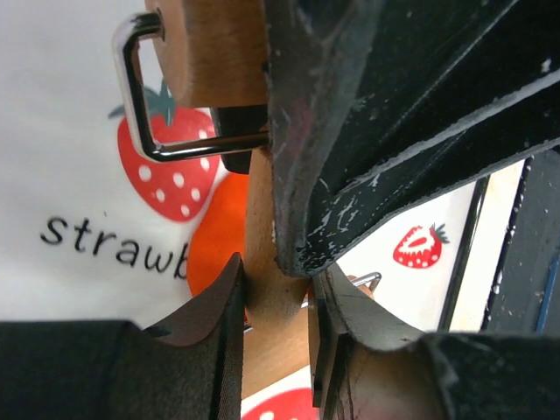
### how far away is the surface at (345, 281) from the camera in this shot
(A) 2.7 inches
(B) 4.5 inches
B

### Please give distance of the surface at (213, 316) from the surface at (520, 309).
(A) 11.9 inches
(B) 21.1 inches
A

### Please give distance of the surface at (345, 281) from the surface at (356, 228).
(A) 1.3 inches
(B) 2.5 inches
A

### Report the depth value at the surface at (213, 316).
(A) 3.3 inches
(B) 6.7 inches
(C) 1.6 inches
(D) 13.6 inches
A

